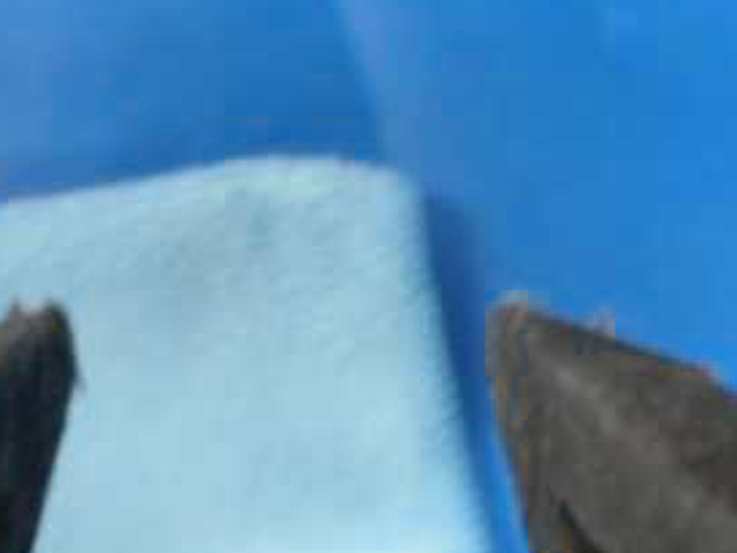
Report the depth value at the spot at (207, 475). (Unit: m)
Roughly 0.240 m.
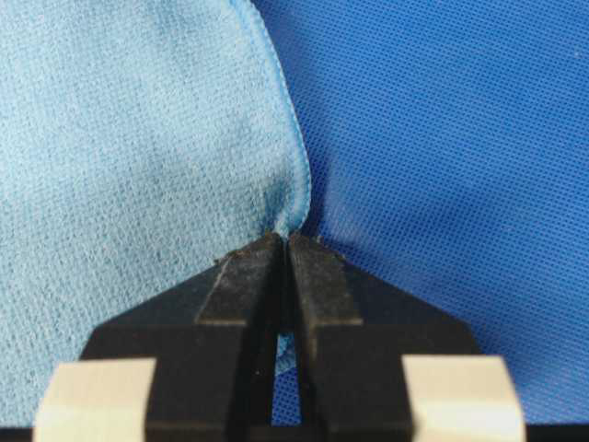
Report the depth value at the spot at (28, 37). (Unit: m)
Roughly 0.168 m.
